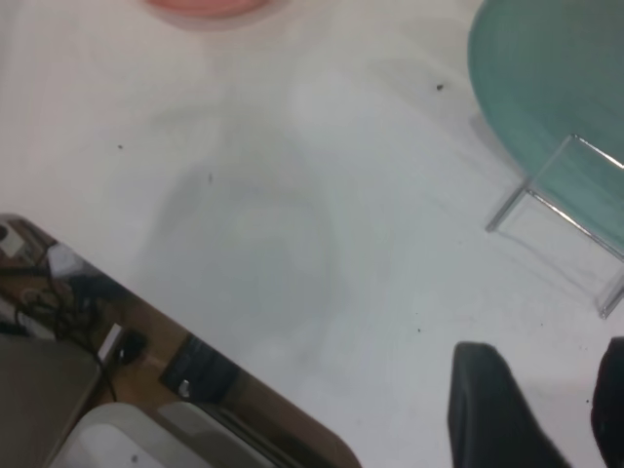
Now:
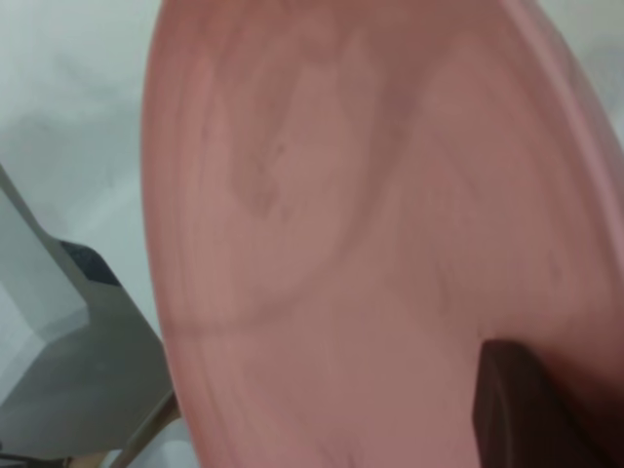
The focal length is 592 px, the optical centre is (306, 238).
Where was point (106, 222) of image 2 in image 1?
[22, 191]
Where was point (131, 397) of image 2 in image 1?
[22, 445]
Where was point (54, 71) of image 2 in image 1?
out of view
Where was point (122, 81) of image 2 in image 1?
[14, 83]
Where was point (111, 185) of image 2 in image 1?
[20, 162]
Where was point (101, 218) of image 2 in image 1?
[17, 189]
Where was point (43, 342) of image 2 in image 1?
out of view
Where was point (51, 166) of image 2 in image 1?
out of view
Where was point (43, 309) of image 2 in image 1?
out of view
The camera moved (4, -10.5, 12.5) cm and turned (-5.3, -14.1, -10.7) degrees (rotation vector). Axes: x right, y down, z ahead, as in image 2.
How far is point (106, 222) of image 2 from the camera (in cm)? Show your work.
In image 1: (22, 191)
Lens distortion: small
With the camera's turn undone = (22, 191) rotated by (5.3, 14.1, 10.7) degrees = (199, 105)
Shift in y = 105 − 222 = -117 px
Pixels from centre = 105 − 238 = -133 px
Depth = (focal length × move down − pixels from centre × move ahead) ÷ shift = (592 × (-10.5) − (-133) × 12.5) ÷ (-117) = (-6216 − (-1662.5)) ÷ (-117) = -4553.5 ÷ (-117) = 38.9 cm
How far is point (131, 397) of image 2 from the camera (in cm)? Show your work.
In image 1: (22, 445)
Lens distortion: small
With the camera's turn undone = (22, 445) rotated by (5.3, 14.1, 10.7) degrees = (165, 334)
Shift in y = 334 − 397 = -63 px
Pixels from centre = 334 − 238 = 96 px
Depth = (focal length × move down − pixels from centre × move ahead) ÷ shift = (592 × (-10.5) − 96 × 12.5) ÷ (-63) = (-6216 − 1200) ÷ (-63) = -7416 ÷ (-63) = 117.7 cm
